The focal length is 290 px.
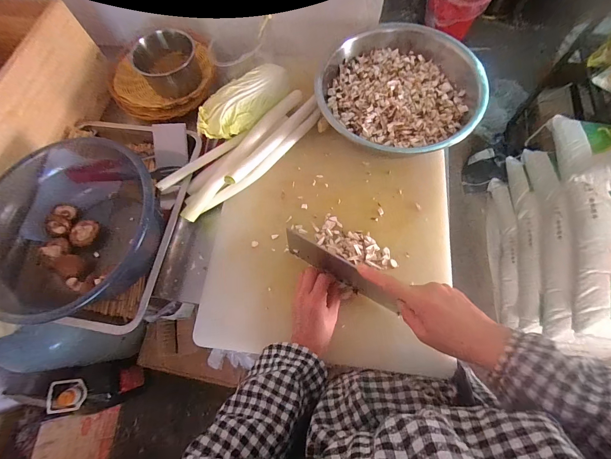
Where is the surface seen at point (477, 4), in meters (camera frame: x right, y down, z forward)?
(1.016, -1.322, 1.699)

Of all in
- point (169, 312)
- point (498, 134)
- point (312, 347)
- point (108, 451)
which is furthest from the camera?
point (498, 134)

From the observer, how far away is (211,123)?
1.763 ft

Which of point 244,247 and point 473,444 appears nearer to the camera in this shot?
point 473,444

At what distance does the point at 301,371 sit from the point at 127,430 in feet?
3.999

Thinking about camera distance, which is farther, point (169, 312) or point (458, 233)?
point (458, 233)

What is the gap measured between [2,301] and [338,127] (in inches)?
24.40

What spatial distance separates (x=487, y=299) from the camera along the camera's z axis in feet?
4.174

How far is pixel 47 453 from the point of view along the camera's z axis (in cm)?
91.4

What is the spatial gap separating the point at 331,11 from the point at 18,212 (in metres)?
0.722

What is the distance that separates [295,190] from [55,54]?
543 millimetres

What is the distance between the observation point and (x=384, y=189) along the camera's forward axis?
55.1 centimetres

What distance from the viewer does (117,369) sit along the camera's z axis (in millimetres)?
1037

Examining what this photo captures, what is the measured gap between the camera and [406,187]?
1.805 ft

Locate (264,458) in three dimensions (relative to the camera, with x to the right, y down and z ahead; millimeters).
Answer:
(-42, 235, 296)

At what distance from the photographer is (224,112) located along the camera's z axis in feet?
1.719

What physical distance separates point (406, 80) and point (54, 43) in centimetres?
69.0

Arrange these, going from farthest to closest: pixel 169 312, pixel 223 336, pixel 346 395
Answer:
pixel 169 312, pixel 223 336, pixel 346 395

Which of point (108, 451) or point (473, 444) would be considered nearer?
point (473, 444)

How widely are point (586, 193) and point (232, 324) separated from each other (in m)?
1.099

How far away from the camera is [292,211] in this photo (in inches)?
21.33

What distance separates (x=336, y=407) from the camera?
0.339m

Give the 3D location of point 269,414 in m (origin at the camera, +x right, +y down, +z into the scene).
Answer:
(-0.041, 0.209, 0.327)
